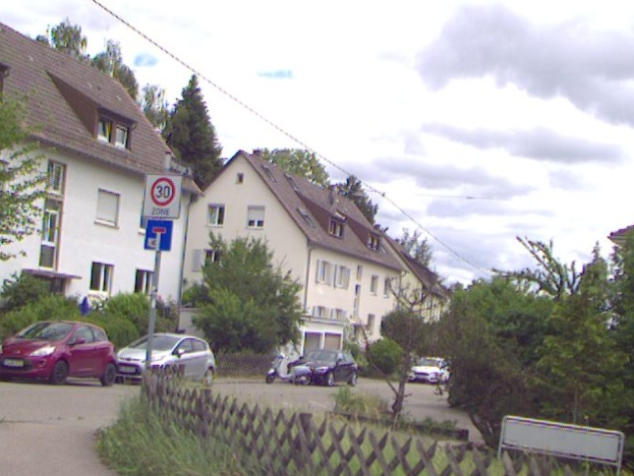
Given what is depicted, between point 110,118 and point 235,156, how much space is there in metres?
21.0

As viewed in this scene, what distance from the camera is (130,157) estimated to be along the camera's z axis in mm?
40435

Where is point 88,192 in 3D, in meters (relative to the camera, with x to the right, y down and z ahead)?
(-8.84, -1.68, 37.52)

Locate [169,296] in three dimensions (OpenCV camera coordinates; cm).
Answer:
(-668, 255, 4349)

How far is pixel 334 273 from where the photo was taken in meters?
62.8

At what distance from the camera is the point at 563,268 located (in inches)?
1103

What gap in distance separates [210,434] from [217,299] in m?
32.3

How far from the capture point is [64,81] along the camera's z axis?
131 ft

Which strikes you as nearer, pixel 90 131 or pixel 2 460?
pixel 2 460

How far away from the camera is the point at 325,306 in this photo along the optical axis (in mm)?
61591

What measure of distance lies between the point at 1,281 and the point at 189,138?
40.5 meters

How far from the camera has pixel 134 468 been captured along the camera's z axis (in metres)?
8.76

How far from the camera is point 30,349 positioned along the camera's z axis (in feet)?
70.3

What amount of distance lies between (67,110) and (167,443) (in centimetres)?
3200

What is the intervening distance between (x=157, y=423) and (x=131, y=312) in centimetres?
2615

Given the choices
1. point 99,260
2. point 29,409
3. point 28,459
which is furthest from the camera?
point 99,260

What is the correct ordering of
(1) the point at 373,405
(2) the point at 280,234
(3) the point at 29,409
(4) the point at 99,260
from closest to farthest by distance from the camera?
(3) the point at 29,409
(1) the point at 373,405
(4) the point at 99,260
(2) the point at 280,234

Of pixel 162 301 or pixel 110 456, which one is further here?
pixel 162 301

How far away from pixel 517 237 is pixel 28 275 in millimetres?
17101

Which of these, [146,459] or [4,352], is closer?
[146,459]

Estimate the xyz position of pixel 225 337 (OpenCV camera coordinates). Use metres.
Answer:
(-3.83, 3.97, 39.72)

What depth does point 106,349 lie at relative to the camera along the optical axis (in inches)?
932

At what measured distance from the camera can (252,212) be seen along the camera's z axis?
2360 inches
